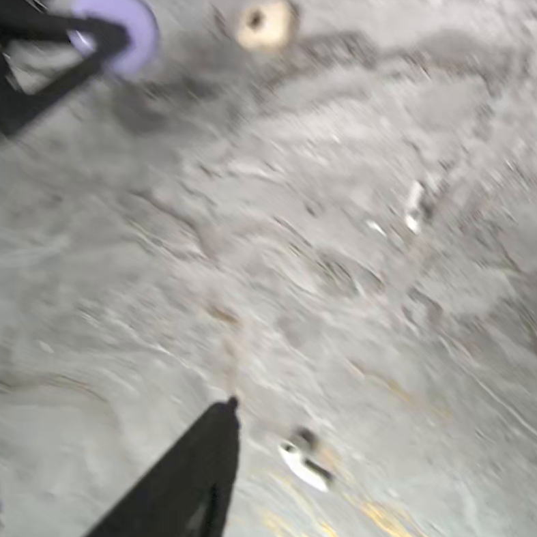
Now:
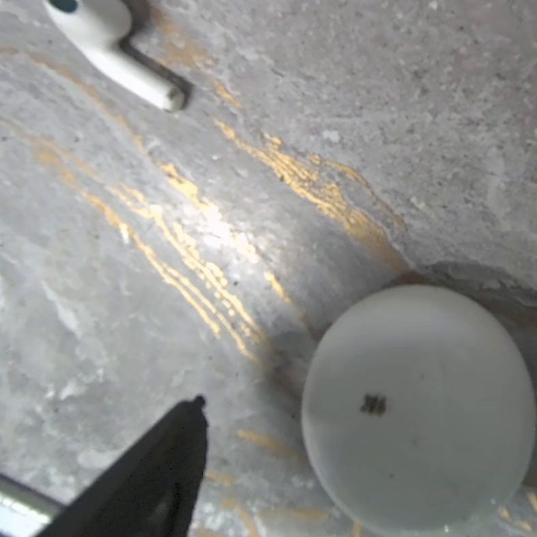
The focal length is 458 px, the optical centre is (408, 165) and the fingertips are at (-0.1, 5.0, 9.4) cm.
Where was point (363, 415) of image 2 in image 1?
out of view
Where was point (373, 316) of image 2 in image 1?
out of view
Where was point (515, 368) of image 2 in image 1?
out of view
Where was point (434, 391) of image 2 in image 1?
out of view
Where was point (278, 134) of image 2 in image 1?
[370, 496]
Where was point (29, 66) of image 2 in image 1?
[265, 475]
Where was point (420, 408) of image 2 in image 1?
out of view
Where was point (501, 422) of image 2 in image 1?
out of view
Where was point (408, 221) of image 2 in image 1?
out of view
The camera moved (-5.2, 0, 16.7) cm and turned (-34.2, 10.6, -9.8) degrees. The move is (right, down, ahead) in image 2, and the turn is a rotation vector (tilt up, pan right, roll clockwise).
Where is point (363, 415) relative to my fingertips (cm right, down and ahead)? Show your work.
In image 1: out of view, so can't triangulate
Depth by eye ≈ 9.1 cm
Right of the camera ≈ -0.9 cm
Down from the camera ≈ 4.7 cm
Offset = (right, down, depth) − fingertips = (-0.9, 4.7, 9.1) − (-0.1, 5.0, 9.4) = (-0.8, -0.3, -0.3) cm
If I closed now, would that point be between the fingertips? yes
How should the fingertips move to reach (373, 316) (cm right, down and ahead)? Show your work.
In image 1: out of view, so can't triangulate
Depth by eye ≈ 9.7 cm
Right of the camera ≈ -0.7 cm
Down from the camera ≈ 3.0 cm
Offset = (right, down, depth) − fingertips = (-0.7, 3.0, 9.7) − (-0.1, 5.0, 9.4) = (-0.6, -2.0, 0.3) cm
If I closed now, would that point be between the fingertips? maybe
